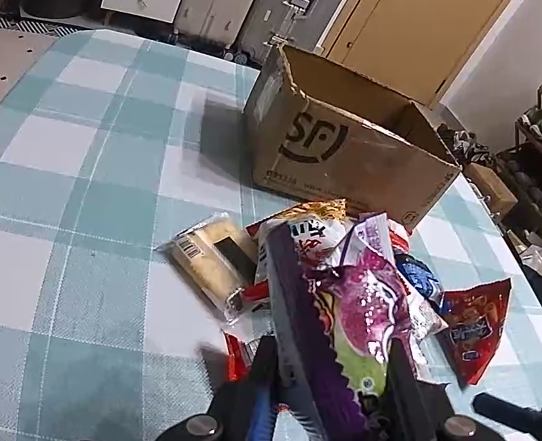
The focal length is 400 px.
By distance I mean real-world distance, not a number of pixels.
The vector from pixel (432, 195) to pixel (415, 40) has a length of 2.300 meters.
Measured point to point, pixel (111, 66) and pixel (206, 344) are 0.387 meters apart.
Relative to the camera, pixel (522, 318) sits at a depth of 0.429 meters.
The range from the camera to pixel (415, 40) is 2.281 meters.
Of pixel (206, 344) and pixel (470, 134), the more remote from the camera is pixel (470, 134).
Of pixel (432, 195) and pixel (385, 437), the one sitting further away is pixel (432, 195).
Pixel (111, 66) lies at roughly 0.468 meters from the camera.
